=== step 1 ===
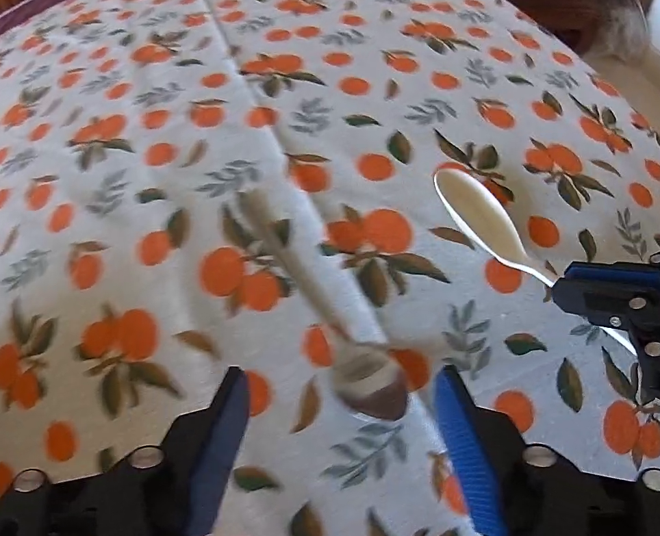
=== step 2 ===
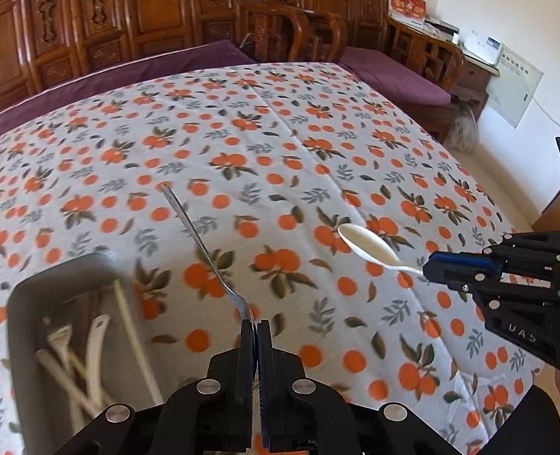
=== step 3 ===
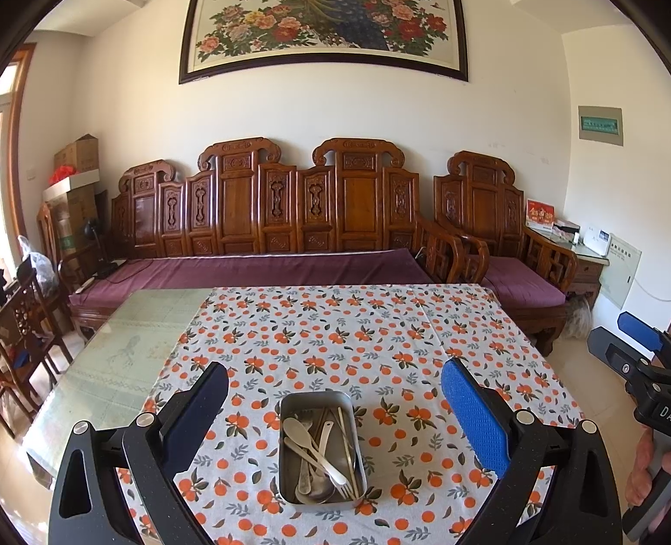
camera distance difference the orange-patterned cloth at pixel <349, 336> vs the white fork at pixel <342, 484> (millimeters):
378
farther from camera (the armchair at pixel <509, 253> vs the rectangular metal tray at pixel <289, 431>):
armchair
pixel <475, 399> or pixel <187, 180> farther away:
pixel <187, 180>
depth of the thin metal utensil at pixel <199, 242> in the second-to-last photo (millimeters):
291
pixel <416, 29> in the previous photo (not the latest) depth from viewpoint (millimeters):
1152
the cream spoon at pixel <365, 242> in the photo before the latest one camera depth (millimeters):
299
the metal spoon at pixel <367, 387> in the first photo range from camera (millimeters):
176
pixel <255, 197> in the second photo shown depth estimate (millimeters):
342
